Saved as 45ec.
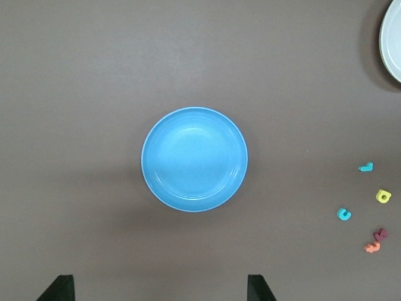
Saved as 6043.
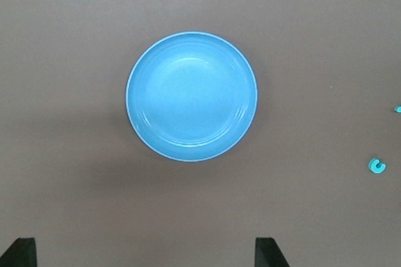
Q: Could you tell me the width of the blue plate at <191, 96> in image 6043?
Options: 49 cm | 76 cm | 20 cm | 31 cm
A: 20 cm
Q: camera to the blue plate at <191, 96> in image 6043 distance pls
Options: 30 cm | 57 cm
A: 57 cm
